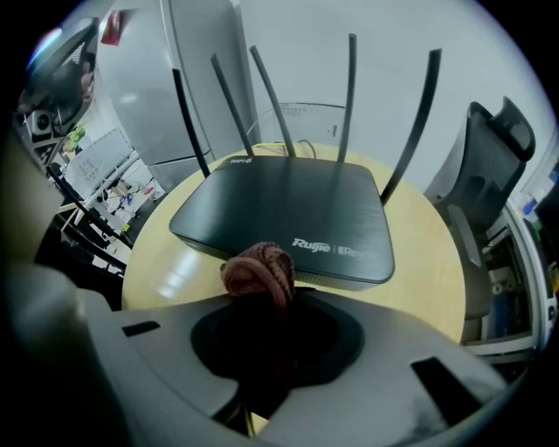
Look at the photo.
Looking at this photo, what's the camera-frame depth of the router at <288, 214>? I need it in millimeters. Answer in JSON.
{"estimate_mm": 126}
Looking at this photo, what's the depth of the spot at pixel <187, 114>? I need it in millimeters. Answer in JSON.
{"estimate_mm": 133}
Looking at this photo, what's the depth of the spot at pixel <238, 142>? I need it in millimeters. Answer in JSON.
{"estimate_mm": 653}
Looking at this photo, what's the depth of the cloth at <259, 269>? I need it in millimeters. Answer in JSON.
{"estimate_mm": 87}
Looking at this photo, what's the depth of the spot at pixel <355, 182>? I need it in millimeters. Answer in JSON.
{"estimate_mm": 150}
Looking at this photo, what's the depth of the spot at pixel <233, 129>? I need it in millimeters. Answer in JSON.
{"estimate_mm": 587}
